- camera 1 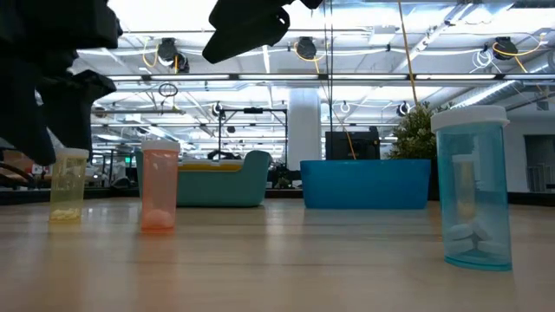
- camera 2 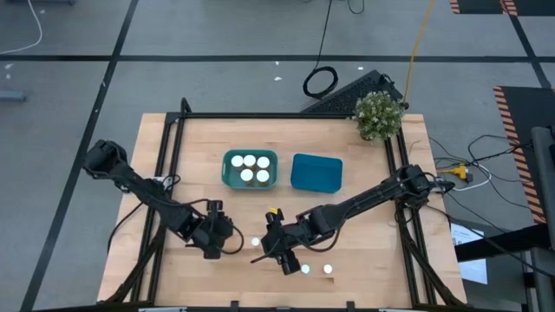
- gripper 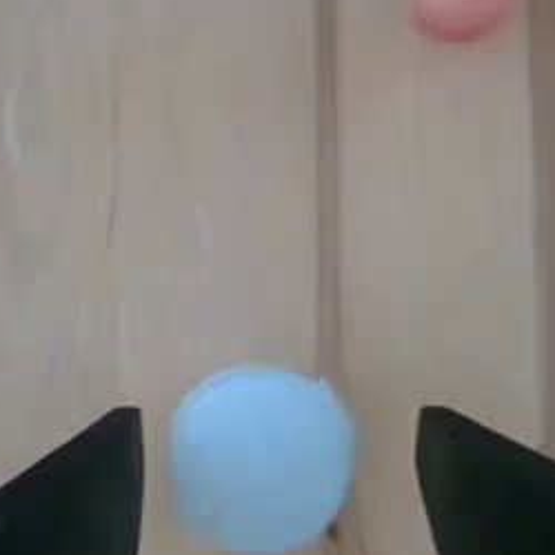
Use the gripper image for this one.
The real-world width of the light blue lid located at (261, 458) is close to 1.0 in.
